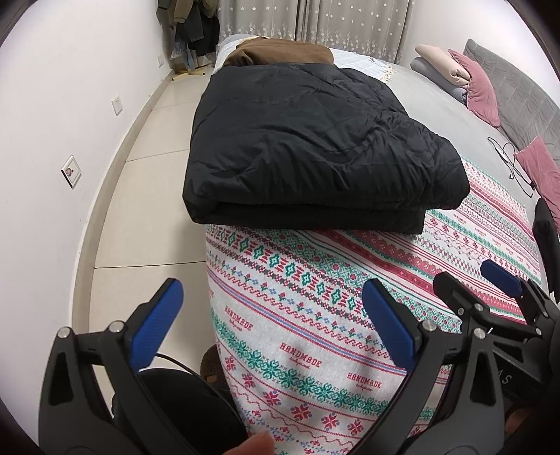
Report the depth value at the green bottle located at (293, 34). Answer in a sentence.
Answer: No green bottle in view, so I can't say.
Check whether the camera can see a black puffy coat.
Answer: yes
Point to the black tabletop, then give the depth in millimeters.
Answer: This photo doesn't show any black tabletop.
